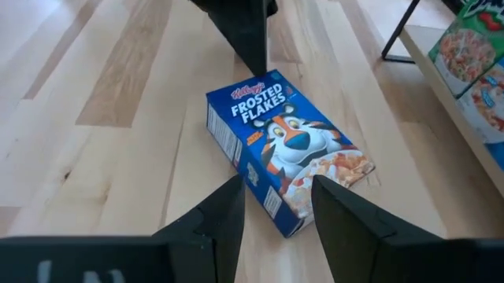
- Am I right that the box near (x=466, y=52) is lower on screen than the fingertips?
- No.
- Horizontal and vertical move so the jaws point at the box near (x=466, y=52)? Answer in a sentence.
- Lining up the fingers on the box near (x=466, y=52) means moving them 7.1 inches right and 2.1 inches up.
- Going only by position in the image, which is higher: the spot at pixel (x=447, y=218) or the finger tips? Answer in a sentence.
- In the image, the finger tips appear higher than the spot at pixel (x=447, y=218).
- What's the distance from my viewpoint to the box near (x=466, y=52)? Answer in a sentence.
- From the viewpoint of this photo, the box near (x=466, y=52) is 8.9 inches away.
